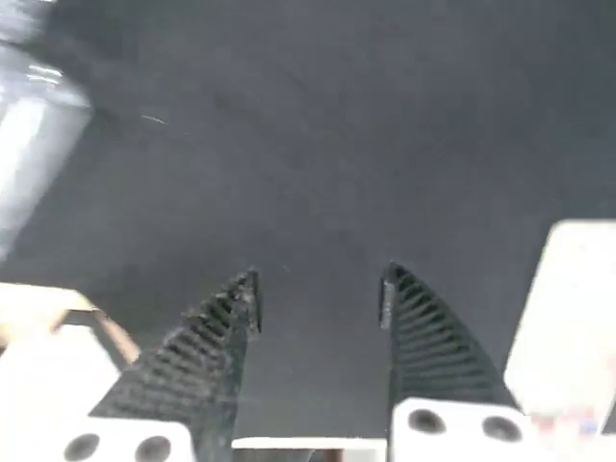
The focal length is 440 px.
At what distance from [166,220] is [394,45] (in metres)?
0.122

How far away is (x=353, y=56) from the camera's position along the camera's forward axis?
0.576 feet

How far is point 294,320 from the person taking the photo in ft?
0.727

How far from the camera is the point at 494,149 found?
19.6 centimetres

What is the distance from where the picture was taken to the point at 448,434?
0.073m

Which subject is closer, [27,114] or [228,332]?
[228,332]

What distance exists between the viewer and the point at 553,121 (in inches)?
7.64

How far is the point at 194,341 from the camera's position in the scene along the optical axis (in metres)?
0.100

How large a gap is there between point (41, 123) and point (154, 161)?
4.5 cm

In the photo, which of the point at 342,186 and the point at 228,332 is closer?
the point at 228,332

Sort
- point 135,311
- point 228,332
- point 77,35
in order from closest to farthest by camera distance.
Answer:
point 228,332
point 77,35
point 135,311

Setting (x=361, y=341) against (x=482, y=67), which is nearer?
(x=482, y=67)

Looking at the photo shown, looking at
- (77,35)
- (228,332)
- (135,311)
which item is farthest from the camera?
(135,311)

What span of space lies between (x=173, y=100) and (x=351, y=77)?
73 millimetres

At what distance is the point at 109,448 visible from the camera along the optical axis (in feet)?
0.237

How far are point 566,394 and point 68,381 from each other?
27.3cm

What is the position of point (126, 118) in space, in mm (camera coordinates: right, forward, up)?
(-71, 178, 43)

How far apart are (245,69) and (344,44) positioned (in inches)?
1.58

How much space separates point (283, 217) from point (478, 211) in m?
0.092

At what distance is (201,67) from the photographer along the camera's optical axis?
0.173 metres

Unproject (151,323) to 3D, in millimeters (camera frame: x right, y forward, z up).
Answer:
(-73, 214, -48)

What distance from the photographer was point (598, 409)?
0.263 metres

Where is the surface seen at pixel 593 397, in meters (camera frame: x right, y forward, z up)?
(0.172, 0.258, -0.102)
